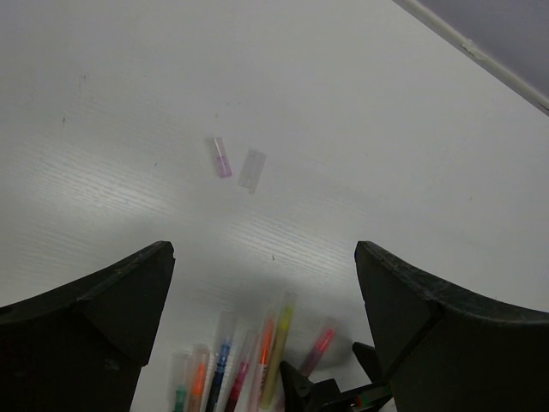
(1) Is the gripper currently to the right of the orange pen at (201, 358), so that it must move left?
Solution: Yes
(2) gripper has to go left to reach the pink pen at (249, 348)?
Solution: Yes
(3) How much more must the gripper move forward for its fingers to be level with the orange pen at (201, 358), in mm?
Solution: Around 10mm
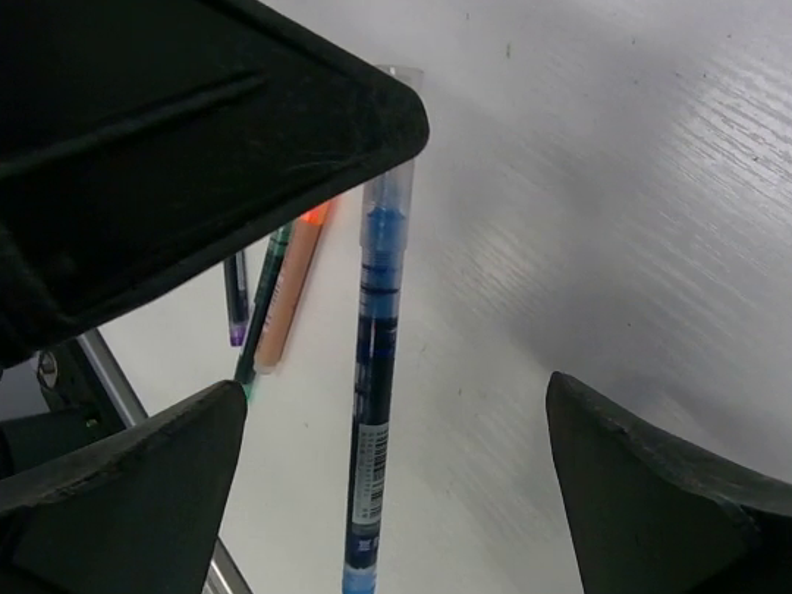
(4) Is the gripper currently to the right of the orange pen, so that it must move left?
Solution: Yes
(5) How much more must the gripper move forward for its fingers to be level with the orange pen, in mm?
Solution: Around 104mm
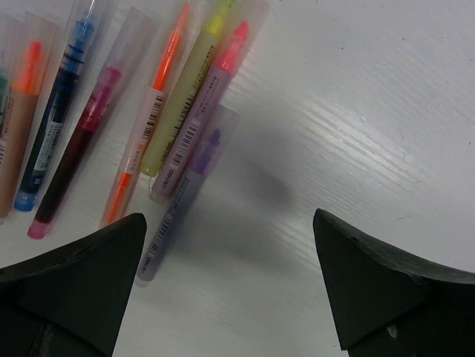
(6) Is the gripper currently to the right of the orange pen at (129, 167), so that it must move left?
Solution: Yes
(7) How much more must the gripper move forward for its fingers to be level with the orange pen at (129, 167), in mm?
Solution: Around 30mm
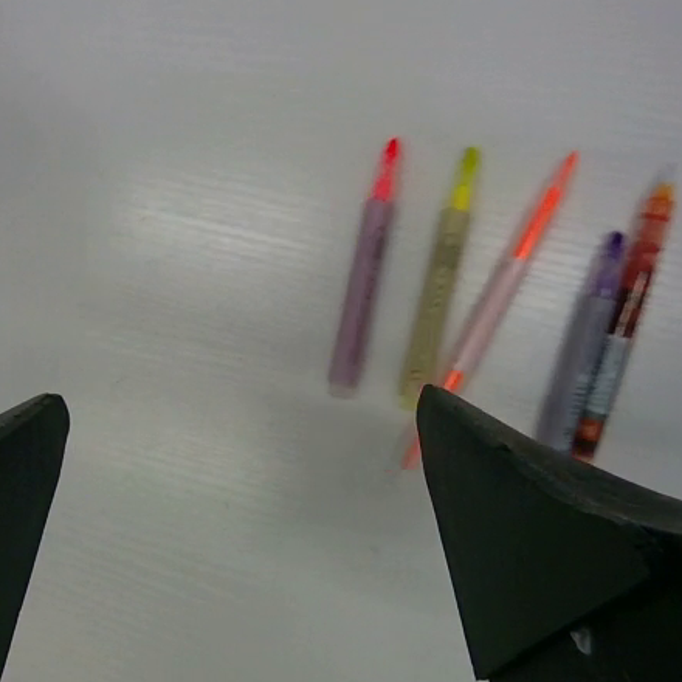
(8) Is the gripper currently to the right of the yellow-green pen at (453, 223), so that it must move left?
Solution: No
(9) How much more must the gripper move forward for its fingers to be level with the blue pen at (588, 332), in mm?
Solution: Around 61mm
